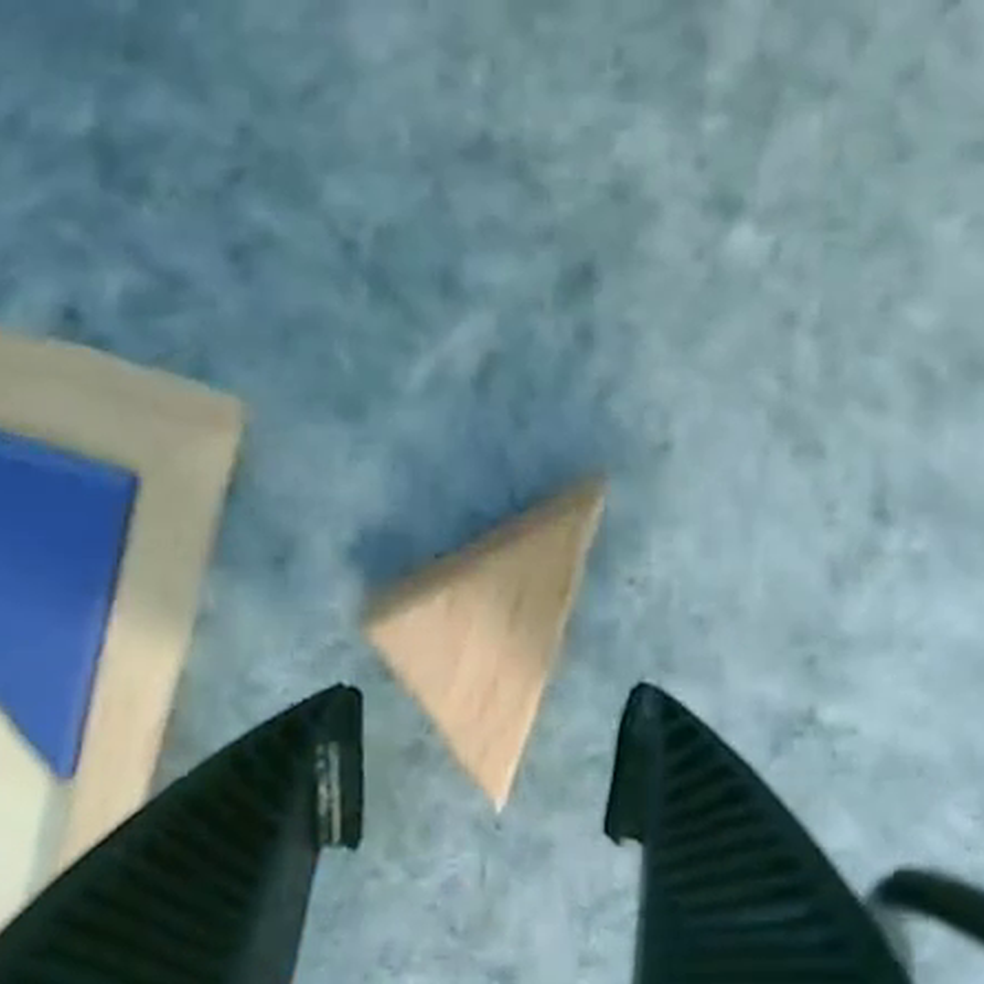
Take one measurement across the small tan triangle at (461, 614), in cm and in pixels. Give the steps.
Real size ≈ 2.2 cm
Opposite edges: (390, 590), (559, 648)
Size in pixels = sqrt((559 - 390)^2 + (648 - 590)^2) = 179 px
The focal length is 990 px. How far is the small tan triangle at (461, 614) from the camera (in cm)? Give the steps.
Depth = focal length * real size / size in pixels = 990 * 2.2 / 179 = 12.2 cm
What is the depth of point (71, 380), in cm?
11.3
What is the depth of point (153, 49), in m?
0.10
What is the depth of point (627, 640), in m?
0.13
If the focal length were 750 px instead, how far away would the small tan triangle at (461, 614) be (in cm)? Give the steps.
Depth = focal length * real size / size in pixels = 750 * 2.2 / 179 = 9.2 cm
